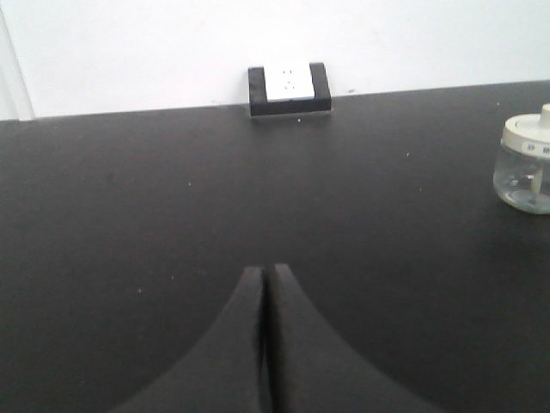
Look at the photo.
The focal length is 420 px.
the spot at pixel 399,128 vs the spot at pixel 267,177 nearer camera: The spot at pixel 267,177
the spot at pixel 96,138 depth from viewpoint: 70.6 cm
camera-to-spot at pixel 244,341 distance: 7.8 cm
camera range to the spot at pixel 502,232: 40.0 cm
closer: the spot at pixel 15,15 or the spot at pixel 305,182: The spot at pixel 305,182
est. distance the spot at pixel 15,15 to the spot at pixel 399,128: 68.5 cm
